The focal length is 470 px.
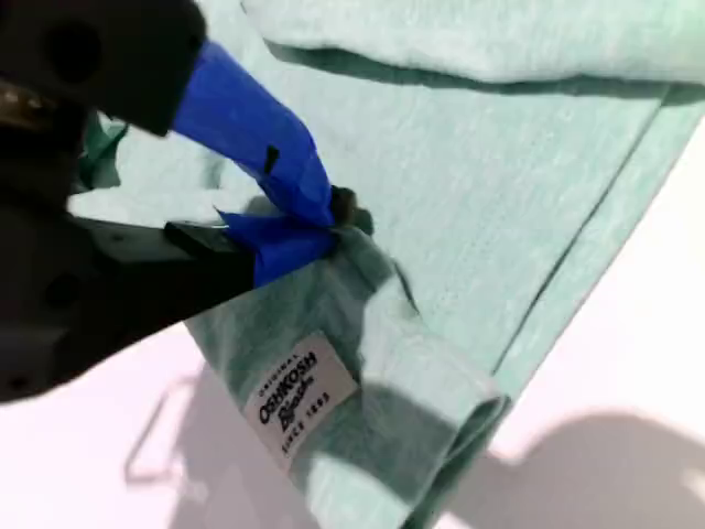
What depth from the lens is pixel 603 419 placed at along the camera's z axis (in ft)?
0.294

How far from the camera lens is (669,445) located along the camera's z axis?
0.273ft

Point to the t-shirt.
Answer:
(496, 177)

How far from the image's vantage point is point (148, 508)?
0.151 metres

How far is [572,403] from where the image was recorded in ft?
0.304

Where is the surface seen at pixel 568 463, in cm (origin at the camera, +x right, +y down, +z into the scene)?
(3.6, 4.3, 9.1)

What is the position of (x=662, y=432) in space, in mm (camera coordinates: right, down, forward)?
(49, 34, 84)

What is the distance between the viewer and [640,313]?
90 mm

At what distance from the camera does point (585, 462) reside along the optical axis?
89mm

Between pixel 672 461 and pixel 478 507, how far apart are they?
3.7cm

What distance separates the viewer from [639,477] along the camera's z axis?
0.084m

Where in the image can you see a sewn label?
[292, 403]

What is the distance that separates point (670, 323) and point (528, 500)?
0.046 m

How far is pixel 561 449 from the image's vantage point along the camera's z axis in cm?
9.2
